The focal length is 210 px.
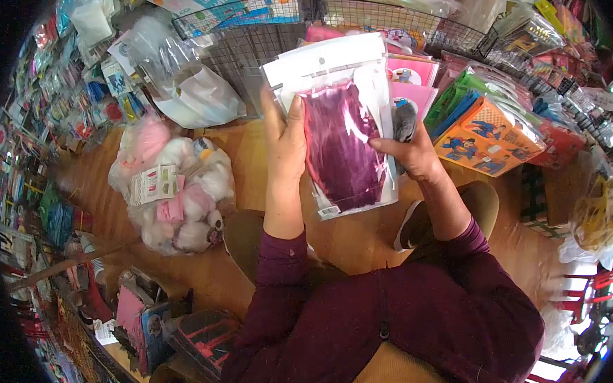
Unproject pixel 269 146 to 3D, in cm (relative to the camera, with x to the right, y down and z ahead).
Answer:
(-4.7, -5.7, 26.1)

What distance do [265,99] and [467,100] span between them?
1.498 ft

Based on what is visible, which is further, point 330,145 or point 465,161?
point 465,161

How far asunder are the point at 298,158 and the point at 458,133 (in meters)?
0.455

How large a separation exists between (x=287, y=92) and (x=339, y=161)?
0.380ft

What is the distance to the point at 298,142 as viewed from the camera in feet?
0.834

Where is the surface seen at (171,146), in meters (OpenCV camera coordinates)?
(-0.586, -0.190, 0.775)

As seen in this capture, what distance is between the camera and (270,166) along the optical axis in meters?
0.272

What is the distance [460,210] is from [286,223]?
27.7 cm

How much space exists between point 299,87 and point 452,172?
2.980 ft

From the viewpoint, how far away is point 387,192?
334mm

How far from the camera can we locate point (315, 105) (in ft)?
0.808

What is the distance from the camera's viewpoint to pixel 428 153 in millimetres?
251

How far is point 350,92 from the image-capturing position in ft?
0.779

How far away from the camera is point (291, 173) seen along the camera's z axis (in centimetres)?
27.7

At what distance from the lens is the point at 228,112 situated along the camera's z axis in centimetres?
74.9

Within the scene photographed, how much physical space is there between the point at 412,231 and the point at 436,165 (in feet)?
1.513

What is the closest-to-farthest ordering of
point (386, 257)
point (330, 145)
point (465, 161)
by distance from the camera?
point (330, 145), point (465, 161), point (386, 257)

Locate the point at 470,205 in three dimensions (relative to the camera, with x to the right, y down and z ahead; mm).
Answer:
(411, 38, 422)

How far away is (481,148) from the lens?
45.7 centimetres

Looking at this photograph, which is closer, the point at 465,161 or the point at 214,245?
the point at 465,161

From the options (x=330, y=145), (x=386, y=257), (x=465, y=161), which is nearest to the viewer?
(x=330, y=145)
